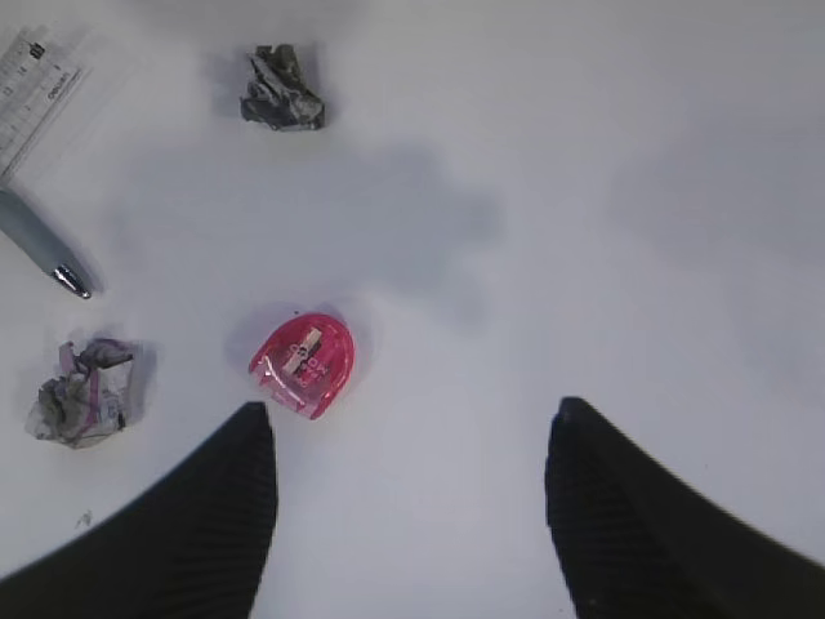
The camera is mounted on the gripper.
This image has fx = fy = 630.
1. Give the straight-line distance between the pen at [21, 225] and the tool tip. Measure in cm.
22
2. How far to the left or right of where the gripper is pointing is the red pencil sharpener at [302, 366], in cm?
4 left
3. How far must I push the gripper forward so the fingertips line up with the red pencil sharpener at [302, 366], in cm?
12
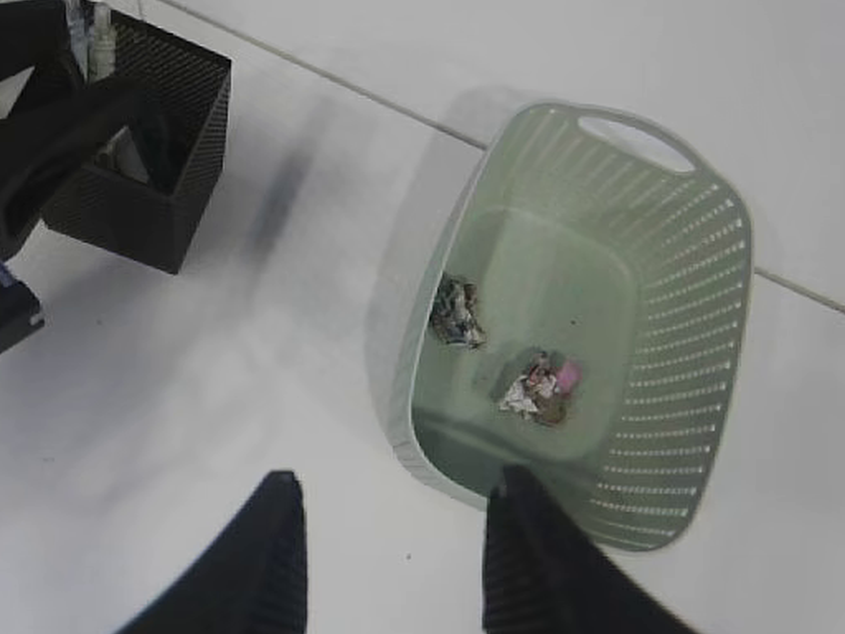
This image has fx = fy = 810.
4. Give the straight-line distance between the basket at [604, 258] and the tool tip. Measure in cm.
40
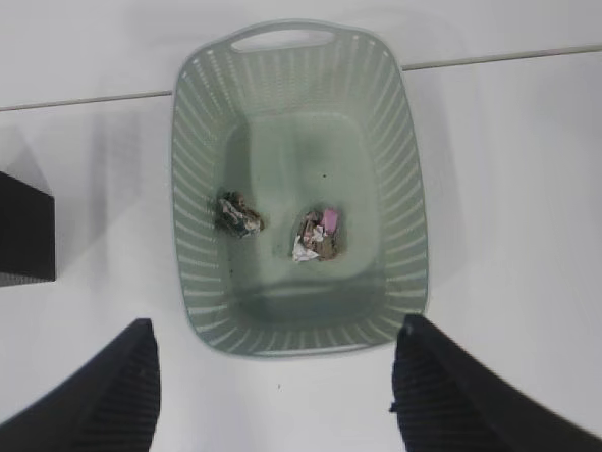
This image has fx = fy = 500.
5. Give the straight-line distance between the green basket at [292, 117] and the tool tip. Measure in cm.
31
